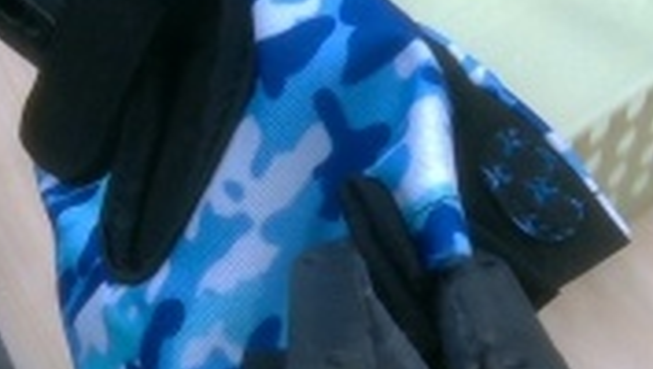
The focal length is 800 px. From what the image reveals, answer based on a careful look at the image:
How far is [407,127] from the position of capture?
0.336 feet

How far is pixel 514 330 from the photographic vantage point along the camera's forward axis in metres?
0.070

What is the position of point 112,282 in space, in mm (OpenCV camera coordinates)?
(-40, 19, 150)

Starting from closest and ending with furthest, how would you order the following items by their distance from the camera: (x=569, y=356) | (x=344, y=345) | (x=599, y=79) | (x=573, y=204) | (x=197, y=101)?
1. (x=344, y=345)
2. (x=573, y=204)
3. (x=197, y=101)
4. (x=569, y=356)
5. (x=599, y=79)

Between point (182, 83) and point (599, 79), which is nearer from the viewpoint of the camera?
point (182, 83)

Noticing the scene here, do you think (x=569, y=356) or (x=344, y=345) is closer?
(x=344, y=345)

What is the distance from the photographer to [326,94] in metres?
0.116

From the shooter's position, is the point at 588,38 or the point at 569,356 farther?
the point at 588,38

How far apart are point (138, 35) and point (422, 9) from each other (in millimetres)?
270

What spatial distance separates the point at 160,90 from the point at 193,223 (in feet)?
0.084

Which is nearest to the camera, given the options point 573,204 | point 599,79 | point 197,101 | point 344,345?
point 344,345

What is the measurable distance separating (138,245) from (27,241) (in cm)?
20.6

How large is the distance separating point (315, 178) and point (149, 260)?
0.041 m

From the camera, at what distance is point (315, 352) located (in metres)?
0.067

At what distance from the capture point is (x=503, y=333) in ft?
0.226

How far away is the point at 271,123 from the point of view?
0.127 metres

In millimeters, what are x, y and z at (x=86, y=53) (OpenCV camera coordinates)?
(-45, -24, 151)

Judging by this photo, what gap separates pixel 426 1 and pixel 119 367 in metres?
0.295

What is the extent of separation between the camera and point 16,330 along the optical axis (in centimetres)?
30.1

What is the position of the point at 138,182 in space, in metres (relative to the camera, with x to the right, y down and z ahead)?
(-0.034, 0.000, 0.147)

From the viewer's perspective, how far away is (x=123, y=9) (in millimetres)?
145

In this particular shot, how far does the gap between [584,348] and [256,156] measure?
175 mm

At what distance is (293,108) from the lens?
122 mm
